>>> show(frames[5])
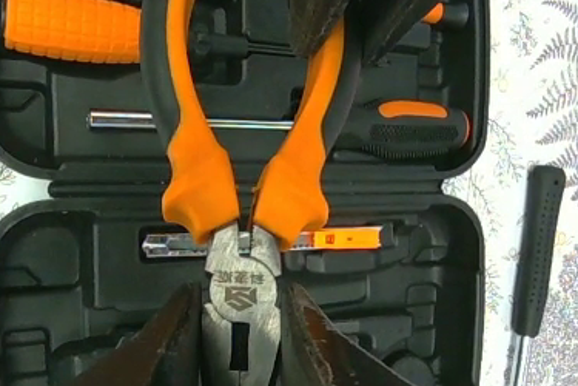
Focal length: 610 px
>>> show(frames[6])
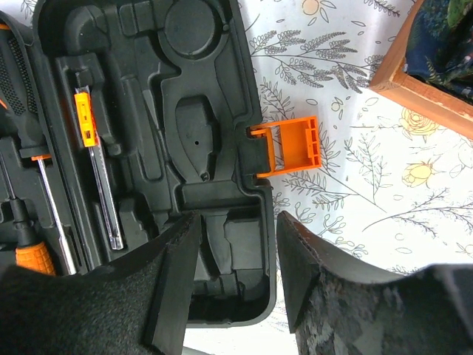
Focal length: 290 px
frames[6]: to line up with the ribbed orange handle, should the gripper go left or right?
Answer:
left
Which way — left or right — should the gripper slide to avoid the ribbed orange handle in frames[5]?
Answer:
right
